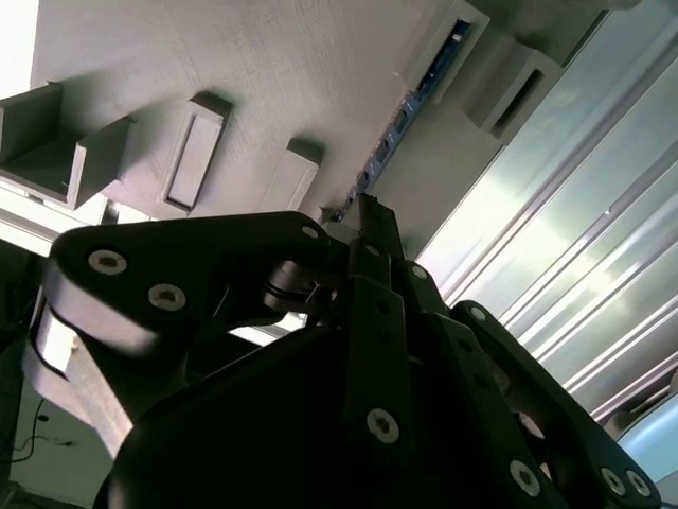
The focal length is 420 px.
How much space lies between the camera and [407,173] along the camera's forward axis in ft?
0.684

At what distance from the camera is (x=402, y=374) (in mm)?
79

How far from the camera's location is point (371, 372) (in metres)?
0.076

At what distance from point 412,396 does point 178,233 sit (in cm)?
6.1

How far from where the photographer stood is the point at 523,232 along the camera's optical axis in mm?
231

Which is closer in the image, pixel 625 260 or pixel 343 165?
pixel 343 165

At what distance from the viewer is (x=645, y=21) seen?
6.89 inches

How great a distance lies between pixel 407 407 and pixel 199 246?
55 mm

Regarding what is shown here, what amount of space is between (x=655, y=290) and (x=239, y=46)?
266 mm

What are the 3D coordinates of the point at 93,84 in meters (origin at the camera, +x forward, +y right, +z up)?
(0.190, -0.112, 0.076)

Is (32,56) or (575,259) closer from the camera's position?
(32,56)

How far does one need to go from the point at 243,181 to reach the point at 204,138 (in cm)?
3.0

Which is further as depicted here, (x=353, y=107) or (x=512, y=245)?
(x=512, y=245)

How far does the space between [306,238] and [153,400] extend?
57mm

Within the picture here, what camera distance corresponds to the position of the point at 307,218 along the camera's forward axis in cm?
12.4

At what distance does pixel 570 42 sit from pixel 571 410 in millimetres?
156

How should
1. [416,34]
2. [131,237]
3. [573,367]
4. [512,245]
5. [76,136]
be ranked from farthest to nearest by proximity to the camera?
[573,367]
[512,245]
[76,136]
[416,34]
[131,237]

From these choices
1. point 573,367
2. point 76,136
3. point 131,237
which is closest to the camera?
point 131,237

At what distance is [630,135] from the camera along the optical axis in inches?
7.88

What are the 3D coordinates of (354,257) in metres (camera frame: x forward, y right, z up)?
(0.117, 0.005, -0.002)

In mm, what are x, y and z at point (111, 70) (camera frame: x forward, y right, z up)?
(186, -101, 81)

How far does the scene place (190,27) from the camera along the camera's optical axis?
17.6cm

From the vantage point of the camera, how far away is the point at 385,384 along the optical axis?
0.246 ft
